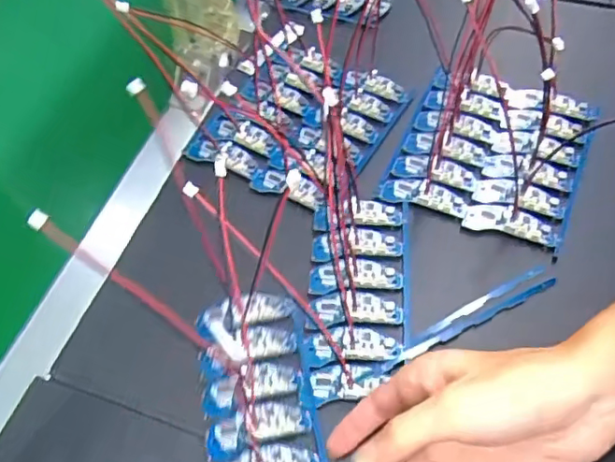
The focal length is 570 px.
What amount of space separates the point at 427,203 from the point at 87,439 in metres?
0.288

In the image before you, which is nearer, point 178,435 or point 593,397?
point 593,397

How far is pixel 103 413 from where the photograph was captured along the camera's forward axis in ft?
1.233

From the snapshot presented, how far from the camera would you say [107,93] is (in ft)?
3.835

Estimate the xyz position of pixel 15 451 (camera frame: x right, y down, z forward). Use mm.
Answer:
(-189, 142, 369)

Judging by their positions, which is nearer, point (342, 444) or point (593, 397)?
point (593, 397)

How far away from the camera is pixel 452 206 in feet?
1.414

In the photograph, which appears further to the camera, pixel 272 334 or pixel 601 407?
pixel 272 334

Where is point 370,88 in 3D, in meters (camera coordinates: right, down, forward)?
(0.055, -0.125, 0.500)

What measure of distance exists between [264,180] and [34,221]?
0.671 feet

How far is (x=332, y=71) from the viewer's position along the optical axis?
0.517 m

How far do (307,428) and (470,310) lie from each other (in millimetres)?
137

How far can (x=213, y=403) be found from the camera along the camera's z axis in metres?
0.364

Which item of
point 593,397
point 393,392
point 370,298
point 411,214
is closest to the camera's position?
point 593,397

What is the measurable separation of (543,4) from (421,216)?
11.35 inches

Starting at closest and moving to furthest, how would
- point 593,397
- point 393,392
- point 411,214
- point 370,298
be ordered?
point 593,397 < point 393,392 < point 370,298 < point 411,214

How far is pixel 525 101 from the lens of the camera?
488mm

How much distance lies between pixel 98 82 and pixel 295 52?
771 millimetres

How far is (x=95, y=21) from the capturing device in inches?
42.30

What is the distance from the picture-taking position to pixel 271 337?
0.383m

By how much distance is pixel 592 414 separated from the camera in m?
0.273

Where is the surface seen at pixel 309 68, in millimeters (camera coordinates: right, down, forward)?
(2, -148, 523)

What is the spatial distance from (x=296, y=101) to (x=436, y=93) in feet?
0.398
